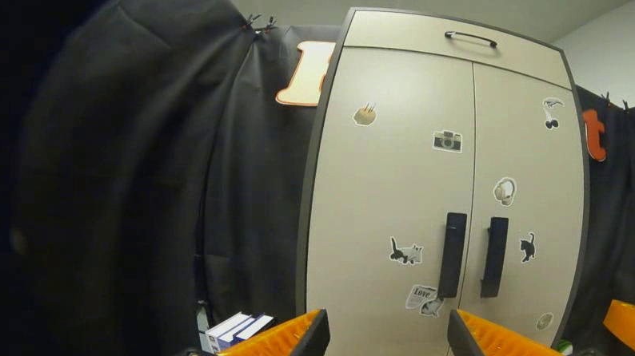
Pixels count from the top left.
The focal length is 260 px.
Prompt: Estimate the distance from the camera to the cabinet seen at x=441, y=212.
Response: Approximately 34.3 cm.

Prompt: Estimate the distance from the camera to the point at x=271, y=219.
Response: Approximately 76.1 cm.

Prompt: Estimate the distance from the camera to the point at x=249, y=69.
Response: Approximately 85.9 cm.

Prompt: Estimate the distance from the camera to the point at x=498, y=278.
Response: Approximately 27.8 cm.

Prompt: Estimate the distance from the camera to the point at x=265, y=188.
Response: Approximately 77.8 cm.

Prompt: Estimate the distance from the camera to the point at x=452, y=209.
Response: Approximately 34.0 cm.

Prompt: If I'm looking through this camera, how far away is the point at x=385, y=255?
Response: Approximately 35.0 cm.

